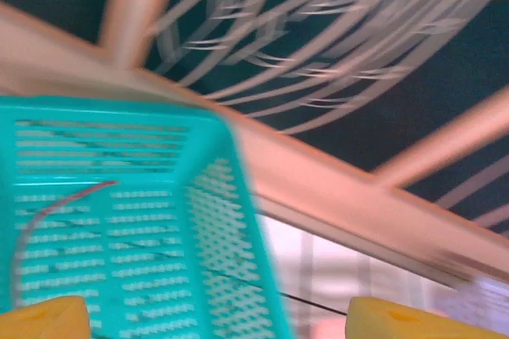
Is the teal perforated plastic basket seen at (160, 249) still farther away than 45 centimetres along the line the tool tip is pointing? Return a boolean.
False
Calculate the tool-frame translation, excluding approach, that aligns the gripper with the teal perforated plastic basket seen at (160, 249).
6.1 centimetres left, 18.8 centimetres down
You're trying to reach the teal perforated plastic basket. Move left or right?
Left
